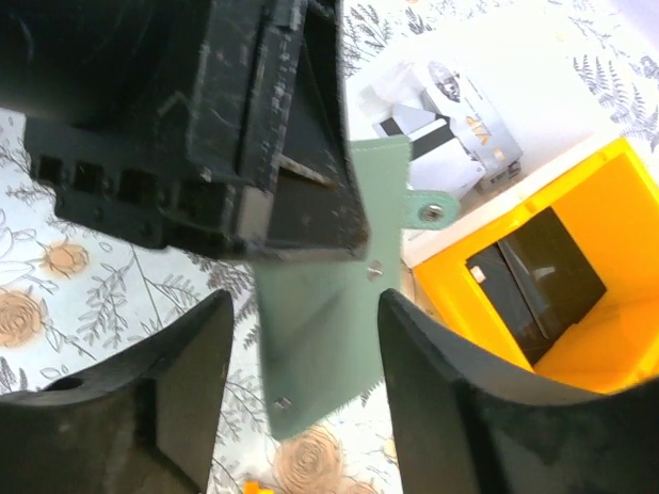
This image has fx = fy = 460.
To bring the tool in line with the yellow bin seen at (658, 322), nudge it right.
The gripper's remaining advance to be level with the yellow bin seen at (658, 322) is 6 cm.
